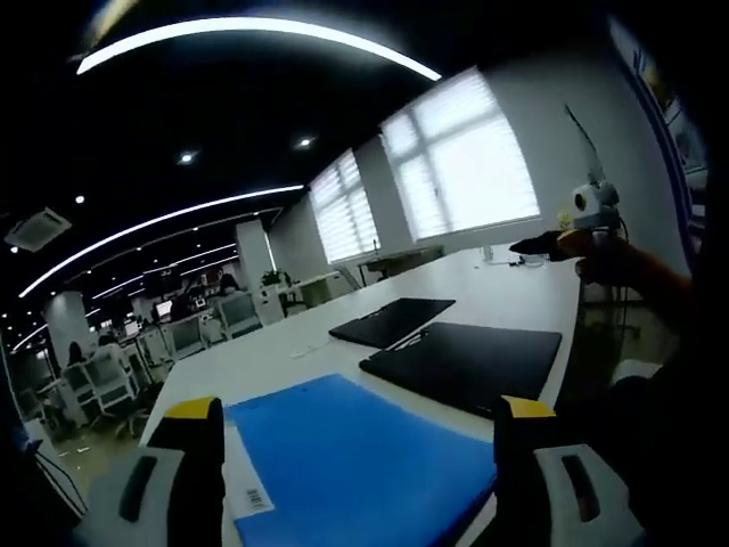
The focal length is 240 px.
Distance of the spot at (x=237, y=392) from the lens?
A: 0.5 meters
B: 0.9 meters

A

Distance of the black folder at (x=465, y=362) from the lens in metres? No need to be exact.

0.3 meters

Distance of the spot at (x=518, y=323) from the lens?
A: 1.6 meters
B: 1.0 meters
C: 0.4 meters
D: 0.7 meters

C

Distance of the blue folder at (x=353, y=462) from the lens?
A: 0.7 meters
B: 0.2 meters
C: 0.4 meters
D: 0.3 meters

B

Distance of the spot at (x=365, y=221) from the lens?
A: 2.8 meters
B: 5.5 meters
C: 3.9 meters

C

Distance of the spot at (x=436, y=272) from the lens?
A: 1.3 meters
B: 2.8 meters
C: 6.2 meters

A

